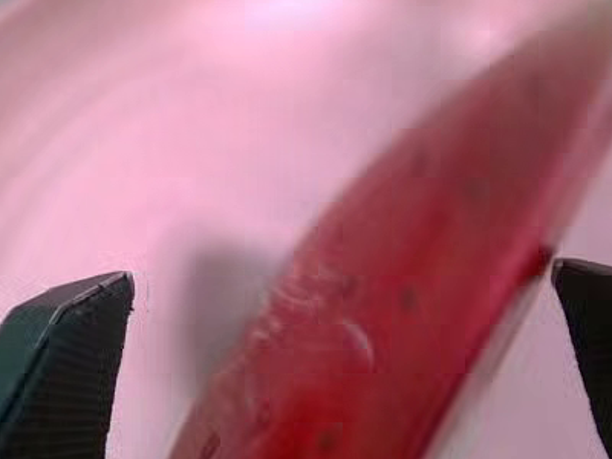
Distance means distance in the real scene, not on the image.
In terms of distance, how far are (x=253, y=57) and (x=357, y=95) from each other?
27 millimetres

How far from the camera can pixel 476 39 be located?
0.151m

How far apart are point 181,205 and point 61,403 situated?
0.069 meters

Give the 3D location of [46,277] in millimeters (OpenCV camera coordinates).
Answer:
(-56, 10, 128)

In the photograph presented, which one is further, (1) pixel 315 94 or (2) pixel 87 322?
(1) pixel 315 94

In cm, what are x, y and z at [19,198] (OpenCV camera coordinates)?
(-6.4, -0.7, 13.2)

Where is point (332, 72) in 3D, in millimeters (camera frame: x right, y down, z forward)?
(6, -38, 147)

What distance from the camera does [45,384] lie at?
0.066 m

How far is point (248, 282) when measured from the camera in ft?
0.431

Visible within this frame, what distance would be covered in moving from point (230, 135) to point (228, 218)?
2.0 cm

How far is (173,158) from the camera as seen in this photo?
0.452ft

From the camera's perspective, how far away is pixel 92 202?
13.3 centimetres

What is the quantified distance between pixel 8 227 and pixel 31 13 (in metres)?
0.047

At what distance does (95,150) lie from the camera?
0.136m

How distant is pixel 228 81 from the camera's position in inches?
5.69

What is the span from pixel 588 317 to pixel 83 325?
73 mm

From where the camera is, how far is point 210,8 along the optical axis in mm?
143

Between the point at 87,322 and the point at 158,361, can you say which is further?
the point at 158,361

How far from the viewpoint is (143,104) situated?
14.0 centimetres

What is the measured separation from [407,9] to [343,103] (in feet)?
0.095

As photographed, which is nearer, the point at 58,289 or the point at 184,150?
the point at 58,289
